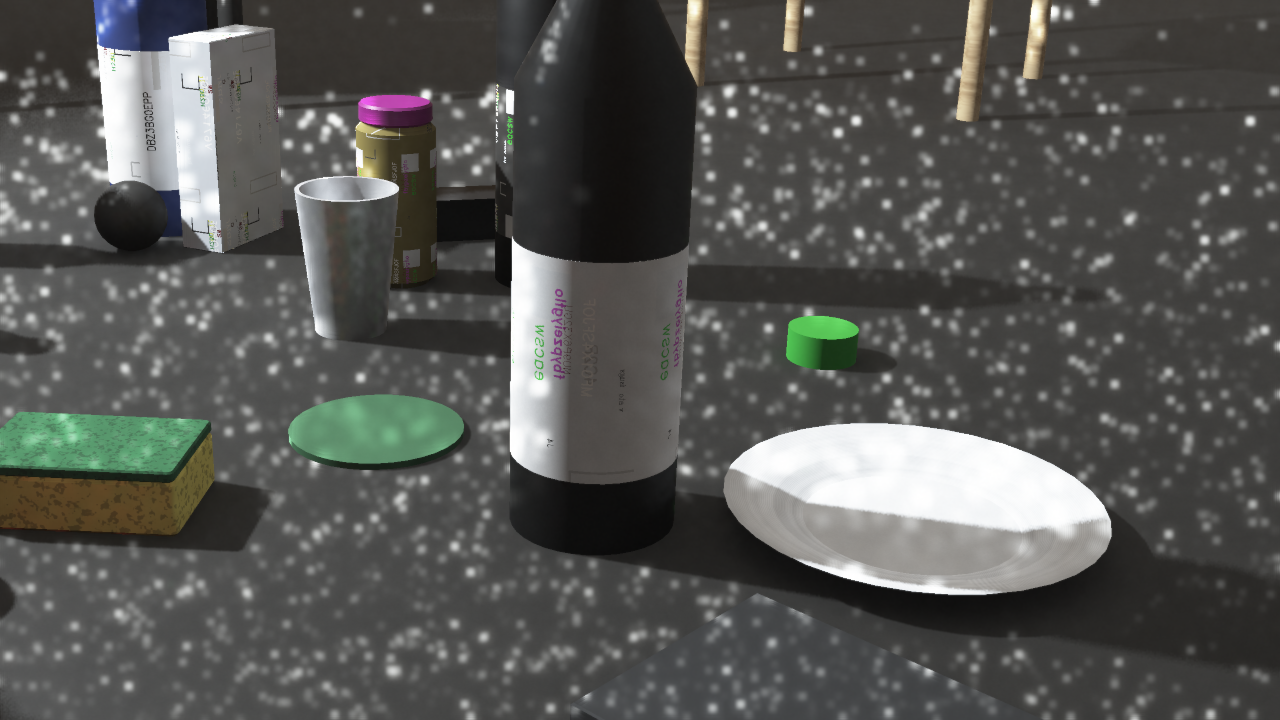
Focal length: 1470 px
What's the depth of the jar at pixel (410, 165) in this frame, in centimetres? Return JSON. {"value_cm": 110.1}
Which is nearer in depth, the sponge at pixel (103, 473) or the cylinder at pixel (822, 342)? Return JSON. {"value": "sponge"}
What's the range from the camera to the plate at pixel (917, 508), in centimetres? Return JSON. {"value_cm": 80.5}
